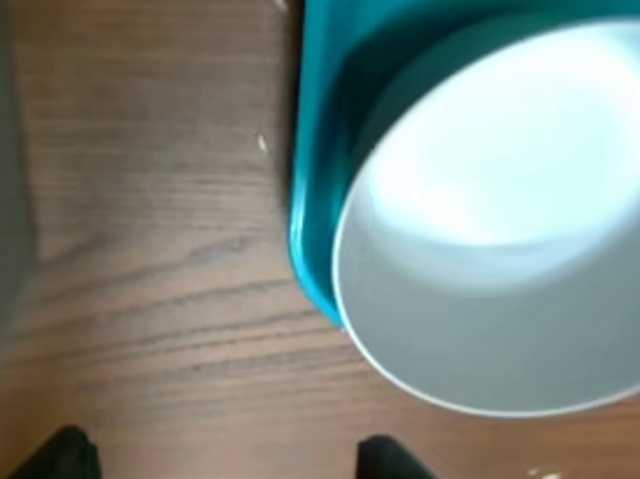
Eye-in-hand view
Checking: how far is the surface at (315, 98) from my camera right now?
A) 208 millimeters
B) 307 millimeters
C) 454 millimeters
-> A
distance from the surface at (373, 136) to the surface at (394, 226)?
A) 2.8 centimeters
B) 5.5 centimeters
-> B
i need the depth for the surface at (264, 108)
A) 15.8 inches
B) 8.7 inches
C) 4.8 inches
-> B
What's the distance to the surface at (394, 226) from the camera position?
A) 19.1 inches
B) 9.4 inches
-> B
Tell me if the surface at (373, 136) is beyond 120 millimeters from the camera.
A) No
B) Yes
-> B
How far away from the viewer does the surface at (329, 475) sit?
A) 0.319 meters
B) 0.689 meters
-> A
